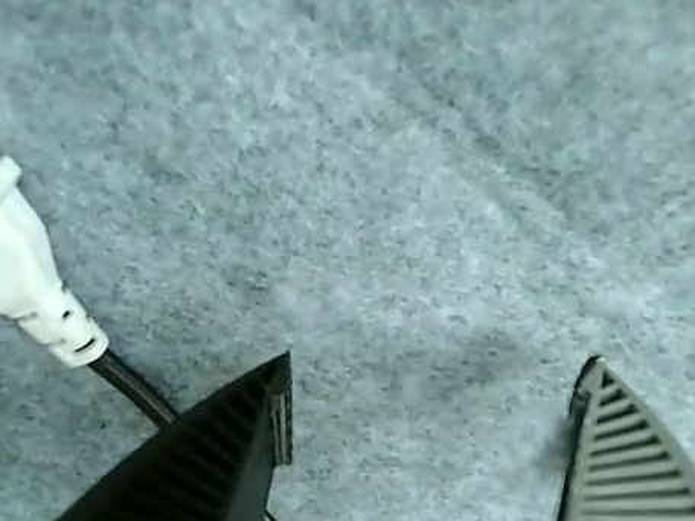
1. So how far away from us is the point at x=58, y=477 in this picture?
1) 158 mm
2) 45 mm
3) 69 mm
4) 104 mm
1
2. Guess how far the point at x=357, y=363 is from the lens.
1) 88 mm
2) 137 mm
2
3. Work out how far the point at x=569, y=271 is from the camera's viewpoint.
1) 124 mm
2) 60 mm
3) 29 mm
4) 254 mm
1
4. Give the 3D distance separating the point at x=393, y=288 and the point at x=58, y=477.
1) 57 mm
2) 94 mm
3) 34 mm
2
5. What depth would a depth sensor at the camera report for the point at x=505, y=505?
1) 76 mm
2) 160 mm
2
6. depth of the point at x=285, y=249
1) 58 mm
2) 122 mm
2
